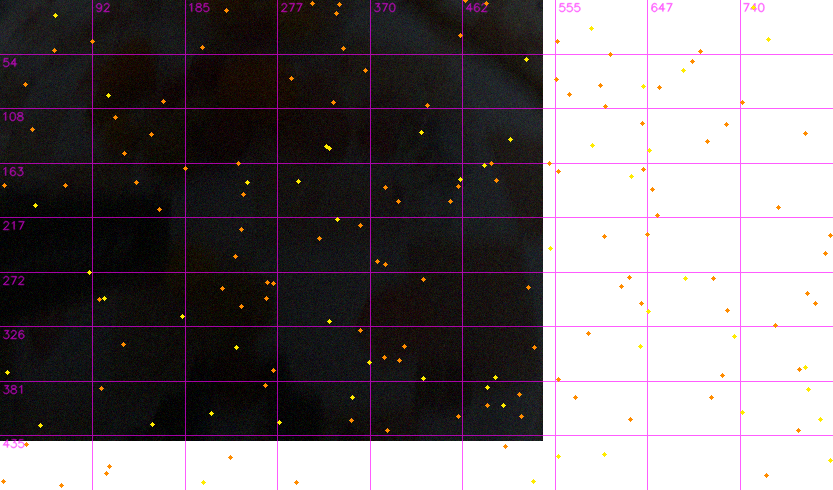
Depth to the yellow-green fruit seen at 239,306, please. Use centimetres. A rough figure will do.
approx. 12 cm

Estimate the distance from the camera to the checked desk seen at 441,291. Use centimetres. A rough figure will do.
approx. 13 cm

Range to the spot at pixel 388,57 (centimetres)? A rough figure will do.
approx. 19 cm

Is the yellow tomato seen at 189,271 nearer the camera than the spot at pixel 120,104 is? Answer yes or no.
yes

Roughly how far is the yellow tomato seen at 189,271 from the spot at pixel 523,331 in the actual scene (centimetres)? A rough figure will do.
approx. 15 cm

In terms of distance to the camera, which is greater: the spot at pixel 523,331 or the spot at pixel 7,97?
the spot at pixel 7,97

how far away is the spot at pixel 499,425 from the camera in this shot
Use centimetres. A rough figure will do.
approx. 10 cm

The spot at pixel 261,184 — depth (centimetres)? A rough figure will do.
approx. 16 cm

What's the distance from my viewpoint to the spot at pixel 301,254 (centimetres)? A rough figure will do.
approx. 14 cm

